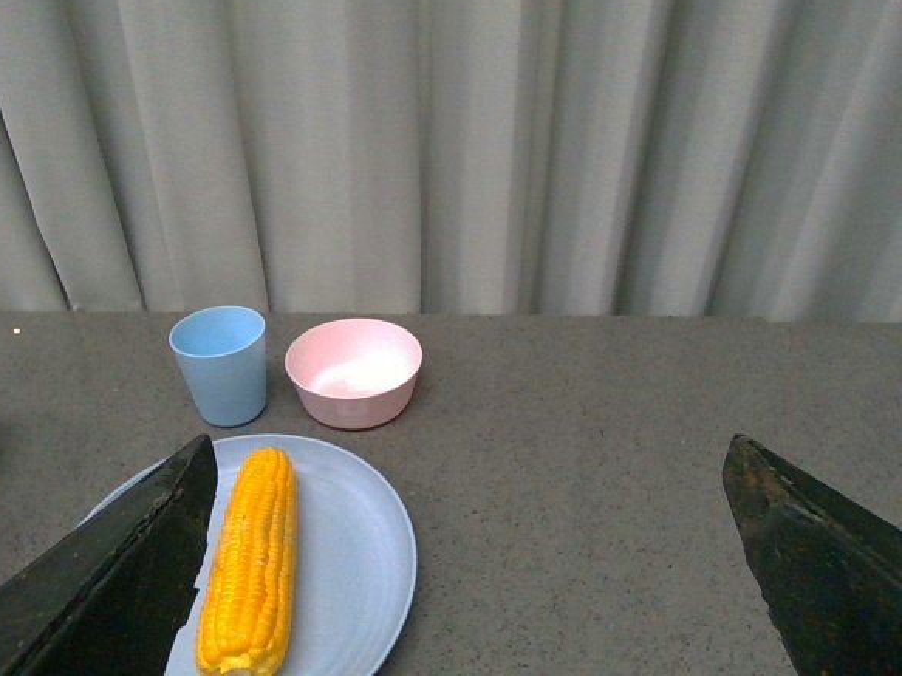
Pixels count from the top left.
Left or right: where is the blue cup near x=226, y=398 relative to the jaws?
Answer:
left
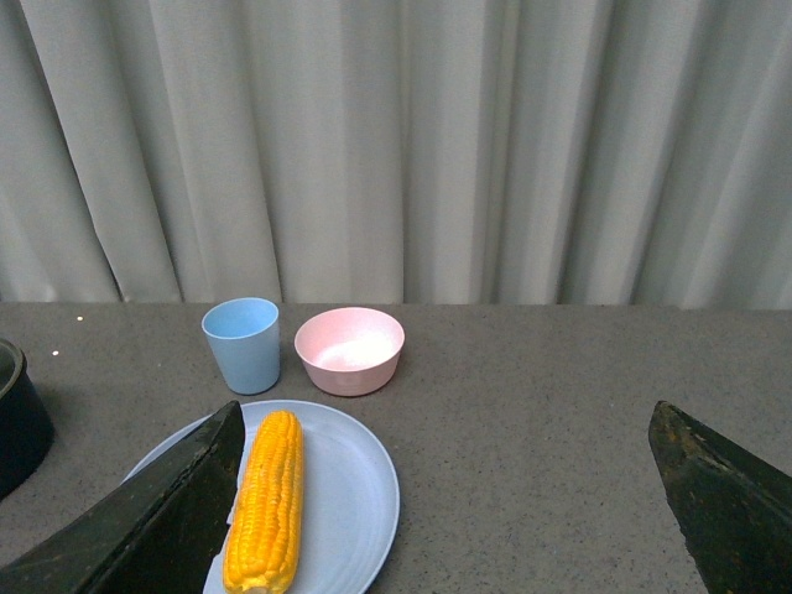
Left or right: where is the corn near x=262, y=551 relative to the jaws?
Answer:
left
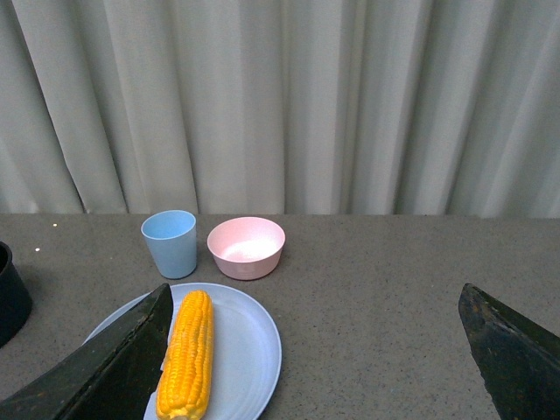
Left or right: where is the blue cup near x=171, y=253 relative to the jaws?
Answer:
left
